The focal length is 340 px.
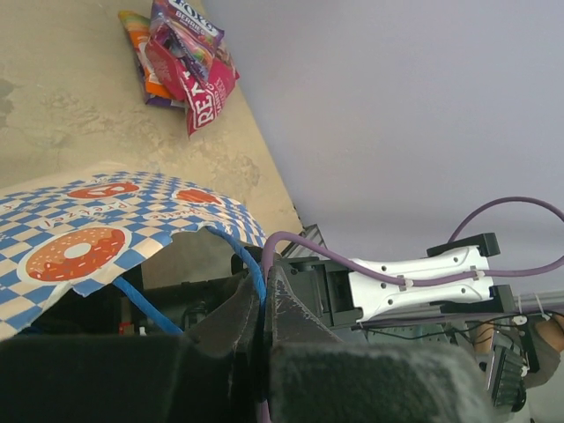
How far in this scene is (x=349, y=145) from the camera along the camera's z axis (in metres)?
0.810

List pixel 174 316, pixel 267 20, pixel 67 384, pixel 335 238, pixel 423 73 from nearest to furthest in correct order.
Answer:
pixel 67 384, pixel 174 316, pixel 423 73, pixel 267 20, pixel 335 238

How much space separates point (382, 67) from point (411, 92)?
0.080 m

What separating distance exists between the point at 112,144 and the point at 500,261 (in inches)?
31.94

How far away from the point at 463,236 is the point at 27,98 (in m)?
0.835

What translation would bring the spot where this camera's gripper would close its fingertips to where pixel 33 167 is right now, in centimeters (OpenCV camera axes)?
(-31.0, -8.3, 27.7)

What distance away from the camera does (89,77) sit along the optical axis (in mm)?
517

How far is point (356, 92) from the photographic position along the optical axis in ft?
2.480

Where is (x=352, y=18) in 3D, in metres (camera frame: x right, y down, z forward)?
(0.136, -0.405, 0.705)

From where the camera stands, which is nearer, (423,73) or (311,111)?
(423,73)

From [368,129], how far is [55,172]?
1.986 ft

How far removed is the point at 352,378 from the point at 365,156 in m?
0.806

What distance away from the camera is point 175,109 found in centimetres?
64.4

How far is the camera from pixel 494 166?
0.688 metres

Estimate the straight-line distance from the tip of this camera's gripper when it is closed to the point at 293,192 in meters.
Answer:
0.786

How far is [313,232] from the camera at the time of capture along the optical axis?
92.7 centimetres

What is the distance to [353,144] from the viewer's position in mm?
803

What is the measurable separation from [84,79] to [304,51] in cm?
46.5

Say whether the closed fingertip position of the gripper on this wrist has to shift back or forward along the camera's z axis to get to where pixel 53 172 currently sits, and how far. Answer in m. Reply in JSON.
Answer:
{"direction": "forward", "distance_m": 0.295}

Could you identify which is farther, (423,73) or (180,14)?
(423,73)

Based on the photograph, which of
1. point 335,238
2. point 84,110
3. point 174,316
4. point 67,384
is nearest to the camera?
point 67,384

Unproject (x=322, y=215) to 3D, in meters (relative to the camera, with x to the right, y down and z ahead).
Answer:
(0.095, 0.003, 0.920)

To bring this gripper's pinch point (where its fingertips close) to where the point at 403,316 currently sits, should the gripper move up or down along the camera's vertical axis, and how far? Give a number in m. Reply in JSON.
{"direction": "down", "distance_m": 0.242}

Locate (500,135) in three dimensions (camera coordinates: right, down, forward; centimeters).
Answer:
(41.6, -15.4, 66.2)

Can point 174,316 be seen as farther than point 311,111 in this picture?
No

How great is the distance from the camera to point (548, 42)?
1.889ft

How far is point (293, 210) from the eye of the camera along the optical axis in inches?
35.44
